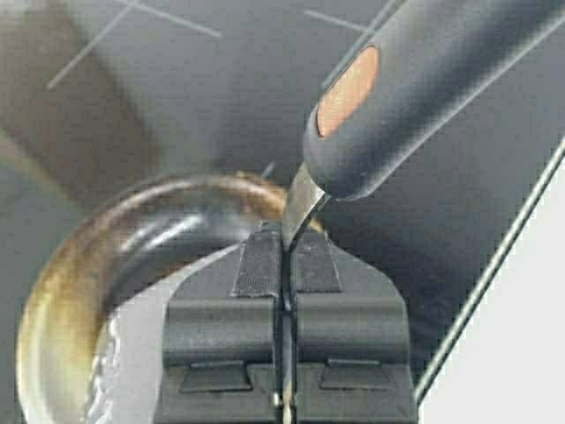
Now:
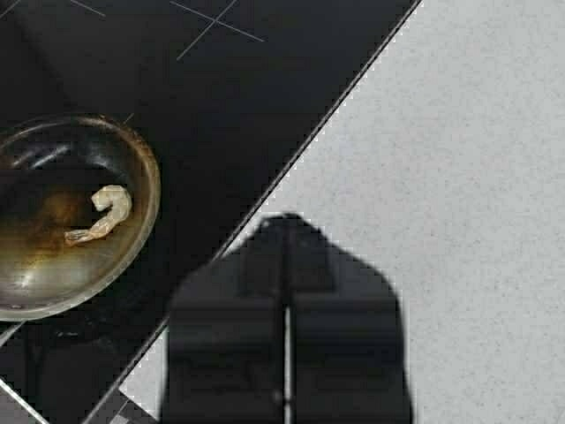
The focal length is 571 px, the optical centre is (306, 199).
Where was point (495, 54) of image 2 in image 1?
out of view
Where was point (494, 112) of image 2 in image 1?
out of view
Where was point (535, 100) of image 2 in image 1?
out of view
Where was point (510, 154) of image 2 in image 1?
out of view
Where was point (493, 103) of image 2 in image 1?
out of view
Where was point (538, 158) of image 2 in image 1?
out of view
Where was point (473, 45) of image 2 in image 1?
out of view
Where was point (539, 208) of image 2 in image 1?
out of view
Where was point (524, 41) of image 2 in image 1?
out of view
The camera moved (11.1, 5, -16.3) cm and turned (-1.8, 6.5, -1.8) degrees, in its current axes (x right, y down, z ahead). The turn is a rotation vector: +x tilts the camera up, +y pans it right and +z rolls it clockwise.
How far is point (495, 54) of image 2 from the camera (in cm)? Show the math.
Match in image 1: out of view, so can't triangulate
Estimated depth ≈ 53.4 cm
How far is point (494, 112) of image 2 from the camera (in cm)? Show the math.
Match in image 1: out of view, so can't triangulate
Estimated depth ≈ 50.1 cm
